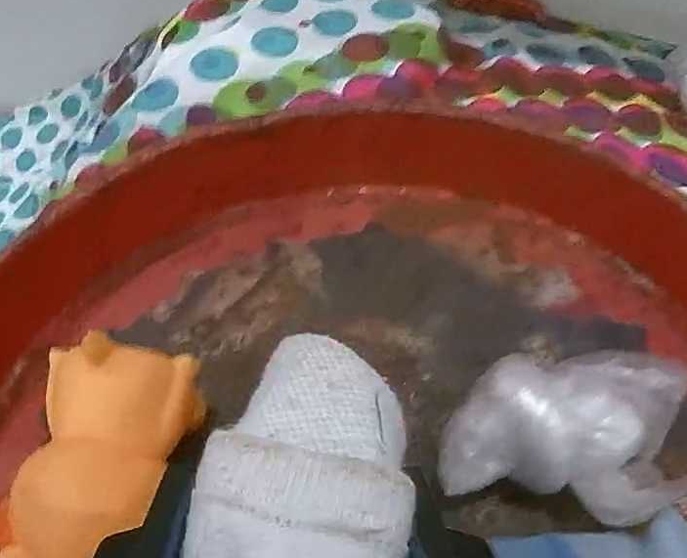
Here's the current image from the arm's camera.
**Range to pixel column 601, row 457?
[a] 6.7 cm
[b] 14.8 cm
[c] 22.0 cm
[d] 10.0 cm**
[b] 14.8 cm

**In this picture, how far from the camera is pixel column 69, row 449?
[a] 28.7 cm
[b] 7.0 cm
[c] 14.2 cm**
[c] 14.2 cm

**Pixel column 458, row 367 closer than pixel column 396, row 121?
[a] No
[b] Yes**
[b] Yes

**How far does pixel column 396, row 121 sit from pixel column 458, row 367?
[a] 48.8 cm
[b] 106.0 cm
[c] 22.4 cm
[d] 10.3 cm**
[d] 10.3 cm

